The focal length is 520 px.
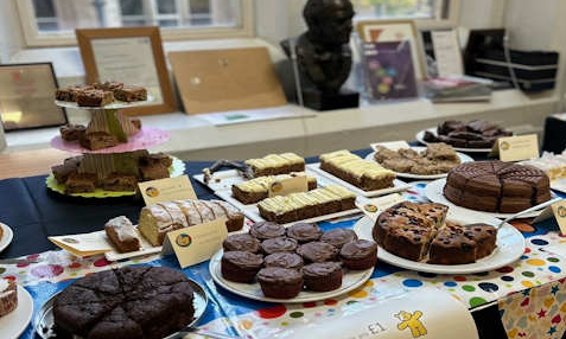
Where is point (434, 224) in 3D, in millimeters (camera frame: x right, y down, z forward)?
(346, 125, 1149)

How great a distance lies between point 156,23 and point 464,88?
1.94m

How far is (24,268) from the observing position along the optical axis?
108 cm

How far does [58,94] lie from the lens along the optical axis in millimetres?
1442

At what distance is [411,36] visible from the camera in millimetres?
3302

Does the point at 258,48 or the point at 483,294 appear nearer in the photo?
the point at 483,294

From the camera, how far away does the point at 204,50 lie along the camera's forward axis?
116 inches

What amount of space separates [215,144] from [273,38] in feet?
3.40

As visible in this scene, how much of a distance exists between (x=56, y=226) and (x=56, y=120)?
1.45 metres

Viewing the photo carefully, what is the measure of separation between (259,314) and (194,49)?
7.64 feet

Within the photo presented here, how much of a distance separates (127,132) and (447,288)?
96cm

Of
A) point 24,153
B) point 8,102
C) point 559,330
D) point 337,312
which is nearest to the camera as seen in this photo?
point 337,312

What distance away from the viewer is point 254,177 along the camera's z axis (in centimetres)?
153

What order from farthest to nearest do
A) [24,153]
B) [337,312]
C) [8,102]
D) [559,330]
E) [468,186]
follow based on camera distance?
[8,102] → [24,153] → [468,186] → [559,330] → [337,312]

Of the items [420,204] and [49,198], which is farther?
[49,198]

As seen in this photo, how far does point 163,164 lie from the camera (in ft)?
5.07

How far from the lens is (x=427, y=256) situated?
1.08 meters

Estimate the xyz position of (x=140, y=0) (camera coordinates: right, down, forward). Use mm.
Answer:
(-923, -1100, 3523)

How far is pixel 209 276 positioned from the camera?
1044 millimetres

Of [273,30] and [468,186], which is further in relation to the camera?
[273,30]

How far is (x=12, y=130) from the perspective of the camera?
2.50 meters

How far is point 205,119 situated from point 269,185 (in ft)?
4.42

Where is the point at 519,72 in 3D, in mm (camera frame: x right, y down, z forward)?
(1563, -640, 3356)
